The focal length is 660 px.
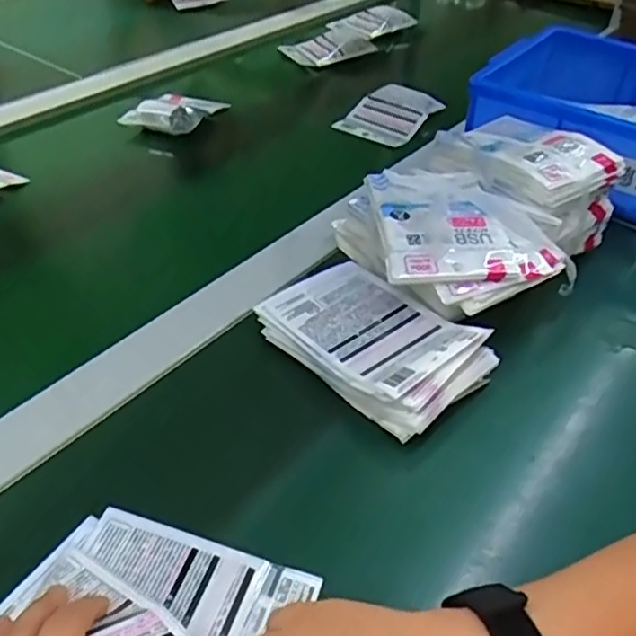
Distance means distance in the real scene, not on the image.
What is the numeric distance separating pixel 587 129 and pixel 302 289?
0.339m

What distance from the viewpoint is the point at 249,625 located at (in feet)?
1.185

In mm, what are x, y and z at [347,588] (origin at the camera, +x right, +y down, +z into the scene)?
(20, 187, 455)

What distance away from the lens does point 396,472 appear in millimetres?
454

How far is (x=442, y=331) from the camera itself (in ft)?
1.655

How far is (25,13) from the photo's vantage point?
4.815 ft

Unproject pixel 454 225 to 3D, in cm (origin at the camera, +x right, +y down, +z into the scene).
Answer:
(11.2, -7.6, 53.8)

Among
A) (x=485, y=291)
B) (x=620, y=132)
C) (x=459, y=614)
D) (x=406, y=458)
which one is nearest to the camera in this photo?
(x=459, y=614)

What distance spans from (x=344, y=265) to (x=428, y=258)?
3.72 inches

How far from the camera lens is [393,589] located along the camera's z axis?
1.482 feet

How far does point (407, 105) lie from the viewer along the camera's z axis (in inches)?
33.13

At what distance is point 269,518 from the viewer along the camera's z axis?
18.89 inches

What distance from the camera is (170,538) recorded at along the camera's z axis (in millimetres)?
393

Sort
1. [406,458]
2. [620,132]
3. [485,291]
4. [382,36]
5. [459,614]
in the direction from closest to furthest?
[459,614] < [406,458] < [485,291] < [620,132] < [382,36]

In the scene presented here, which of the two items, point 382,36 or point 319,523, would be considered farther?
point 382,36

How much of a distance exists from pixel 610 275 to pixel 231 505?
1.348ft

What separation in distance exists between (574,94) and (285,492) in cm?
63.7

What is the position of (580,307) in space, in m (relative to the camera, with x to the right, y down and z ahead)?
(0.231, -0.009, 0.579)

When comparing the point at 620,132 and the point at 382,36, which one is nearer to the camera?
the point at 620,132

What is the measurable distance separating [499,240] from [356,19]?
2.486 feet

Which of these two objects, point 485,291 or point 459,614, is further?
point 485,291

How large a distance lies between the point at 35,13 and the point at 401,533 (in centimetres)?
145.1

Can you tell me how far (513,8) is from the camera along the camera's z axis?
4.607 ft
